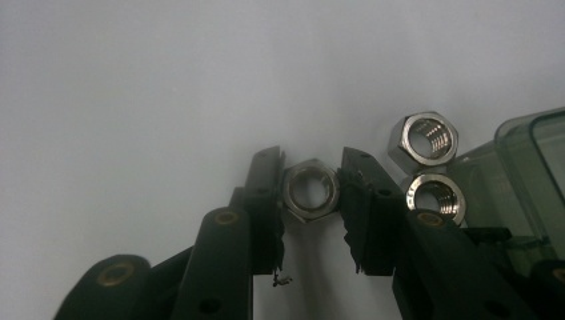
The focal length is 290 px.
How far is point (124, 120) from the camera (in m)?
0.12
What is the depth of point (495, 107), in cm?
11.9
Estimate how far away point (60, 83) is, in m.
0.13
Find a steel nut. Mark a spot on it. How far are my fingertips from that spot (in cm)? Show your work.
Where the fingertips would meet: at (305, 176), depth ≈ 11.2 cm
Steel nut: at (427, 126), depth ≈ 11.0 cm
Ahead = object depth − fingertip depth = 11.0 − 11.2 = -0.2 cm
Right of the fingertips ≈ 4.6 cm
Down from the fingertips ≈ -1.9 cm
Distance = √(ahead² + right² + down²) = √((-0.2)² + 4.6² + (-1.9)²) = 5.0 cm
